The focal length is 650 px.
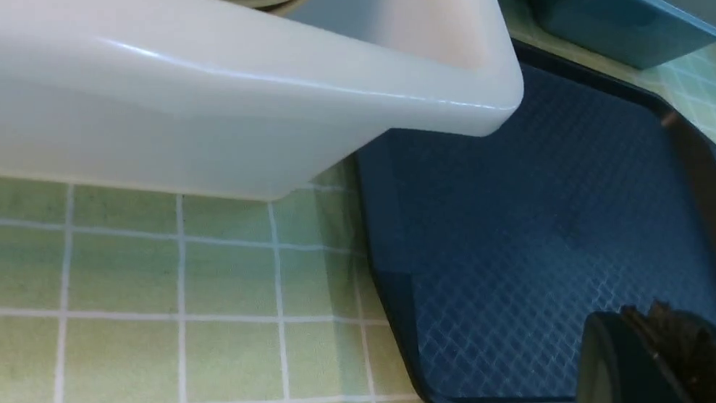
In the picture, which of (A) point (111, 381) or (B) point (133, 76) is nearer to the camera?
(B) point (133, 76)

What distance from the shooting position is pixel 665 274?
1.681 ft

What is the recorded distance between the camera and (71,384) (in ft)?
0.838

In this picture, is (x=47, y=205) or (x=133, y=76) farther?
(x=47, y=205)

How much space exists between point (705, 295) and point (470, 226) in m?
0.250

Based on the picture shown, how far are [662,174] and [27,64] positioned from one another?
0.552 meters

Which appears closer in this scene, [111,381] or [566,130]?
[111,381]

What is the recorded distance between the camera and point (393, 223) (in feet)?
1.130

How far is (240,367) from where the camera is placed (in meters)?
0.294

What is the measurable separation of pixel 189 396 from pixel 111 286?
0.056 metres

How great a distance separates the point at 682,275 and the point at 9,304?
480 millimetres

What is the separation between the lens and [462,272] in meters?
0.396

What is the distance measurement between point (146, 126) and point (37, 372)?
0.100 meters

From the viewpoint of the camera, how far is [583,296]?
17.54 inches

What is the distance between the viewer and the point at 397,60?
0.224m

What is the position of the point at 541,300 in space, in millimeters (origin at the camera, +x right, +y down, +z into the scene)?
(120, 65, 421)

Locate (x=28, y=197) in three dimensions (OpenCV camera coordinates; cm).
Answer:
(-13.6, -0.2, 28.1)

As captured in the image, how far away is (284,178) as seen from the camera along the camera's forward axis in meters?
0.318

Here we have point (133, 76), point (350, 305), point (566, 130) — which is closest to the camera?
point (133, 76)

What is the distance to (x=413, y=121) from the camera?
23.0cm

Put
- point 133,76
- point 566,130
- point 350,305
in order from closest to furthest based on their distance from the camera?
point 133,76, point 350,305, point 566,130

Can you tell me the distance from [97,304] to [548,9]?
47.4cm

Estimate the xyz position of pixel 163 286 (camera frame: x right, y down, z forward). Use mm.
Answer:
(-85, 37, 293)
